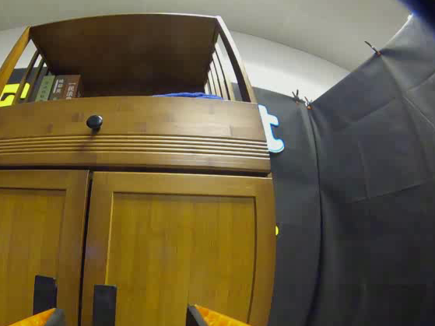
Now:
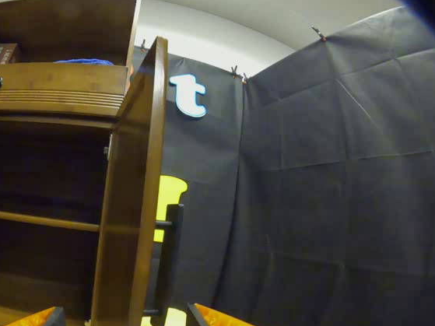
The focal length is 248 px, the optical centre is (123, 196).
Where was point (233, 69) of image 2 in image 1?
[295, 94]
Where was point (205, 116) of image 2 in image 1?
[284, 150]
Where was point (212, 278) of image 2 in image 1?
[301, 319]
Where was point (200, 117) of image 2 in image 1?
[280, 151]
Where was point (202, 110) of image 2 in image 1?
[280, 143]
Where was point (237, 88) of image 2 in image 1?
[304, 114]
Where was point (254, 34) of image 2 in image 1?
[297, 53]
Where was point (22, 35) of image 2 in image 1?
[81, 65]
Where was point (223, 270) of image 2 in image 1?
[312, 309]
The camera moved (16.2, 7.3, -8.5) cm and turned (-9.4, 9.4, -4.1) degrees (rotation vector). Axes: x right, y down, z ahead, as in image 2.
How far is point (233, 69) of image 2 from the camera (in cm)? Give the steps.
Same point in image 1: (295, 94)
Lens distortion: too large to triangulate
Depth ~ 95.0 cm
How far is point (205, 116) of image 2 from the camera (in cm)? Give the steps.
Same point in image 1: (284, 150)
Lens distortion: too large to triangulate
Depth ~ 92.3 cm
